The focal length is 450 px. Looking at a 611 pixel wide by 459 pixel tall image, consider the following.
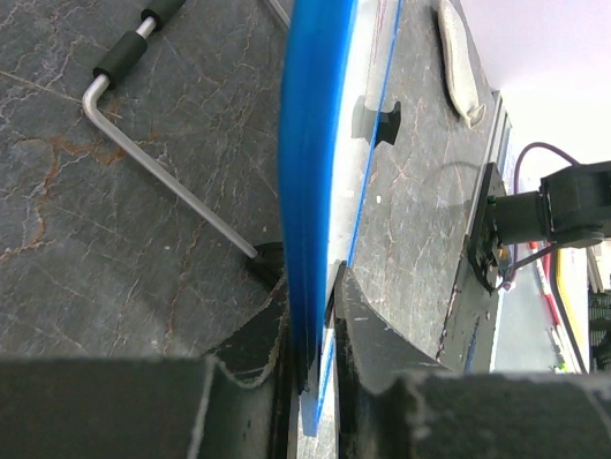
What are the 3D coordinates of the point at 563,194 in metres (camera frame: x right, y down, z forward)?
(0.290, -0.040, 0.495)

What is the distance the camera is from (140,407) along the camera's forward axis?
3.3cm

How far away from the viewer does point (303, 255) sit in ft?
0.263

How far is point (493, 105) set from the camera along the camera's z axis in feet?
2.362

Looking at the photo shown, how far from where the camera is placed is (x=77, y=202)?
169mm

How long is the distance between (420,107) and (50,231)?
15.01 inches

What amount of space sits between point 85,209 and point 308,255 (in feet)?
0.405

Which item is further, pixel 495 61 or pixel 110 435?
pixel 495 61

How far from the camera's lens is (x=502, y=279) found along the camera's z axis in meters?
0.582

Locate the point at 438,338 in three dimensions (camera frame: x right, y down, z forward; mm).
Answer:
(121, 99, 408)

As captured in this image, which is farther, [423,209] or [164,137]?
[423,209]

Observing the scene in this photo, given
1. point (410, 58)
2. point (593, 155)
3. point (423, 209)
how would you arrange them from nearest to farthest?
point (423, 209), point (410, 58), point (593, 155)

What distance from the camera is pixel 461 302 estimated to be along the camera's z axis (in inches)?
18.22

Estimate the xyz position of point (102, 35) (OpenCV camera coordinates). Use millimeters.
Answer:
(-84, -80, 186)

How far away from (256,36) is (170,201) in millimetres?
123

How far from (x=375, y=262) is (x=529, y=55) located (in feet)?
1.887

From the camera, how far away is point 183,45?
0.220m

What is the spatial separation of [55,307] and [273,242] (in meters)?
0.115

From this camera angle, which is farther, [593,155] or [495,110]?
[593,155]

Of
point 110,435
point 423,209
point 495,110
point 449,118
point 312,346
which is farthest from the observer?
point 495,110

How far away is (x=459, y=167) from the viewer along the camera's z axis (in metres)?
0.528

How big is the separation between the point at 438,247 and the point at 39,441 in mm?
435

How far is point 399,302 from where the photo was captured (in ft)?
1.174
